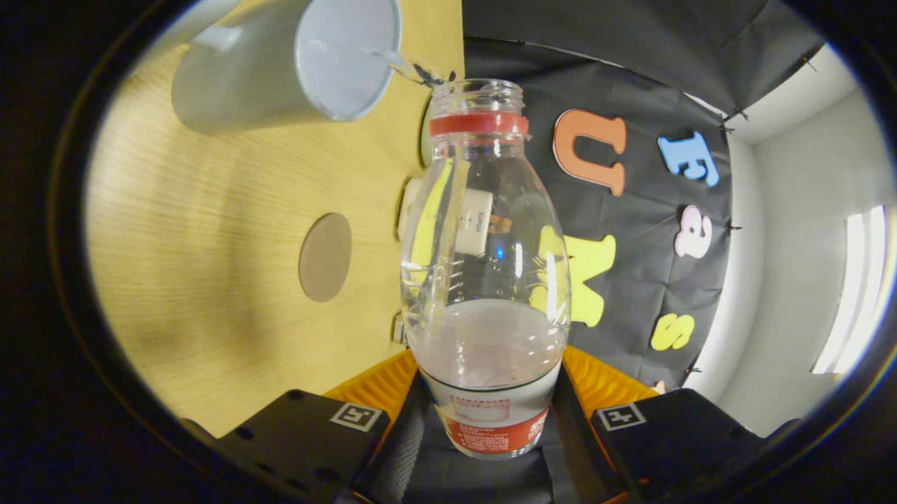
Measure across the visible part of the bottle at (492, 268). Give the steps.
Physical size ≈ 5.9 cm
Opposite edges: (400, 274), (568, 264)
Size in pixels = √((568 - 400)² + (274 - 264)²) = 168 px
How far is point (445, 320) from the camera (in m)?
0.09
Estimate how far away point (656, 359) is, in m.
0.96
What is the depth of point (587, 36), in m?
0.74
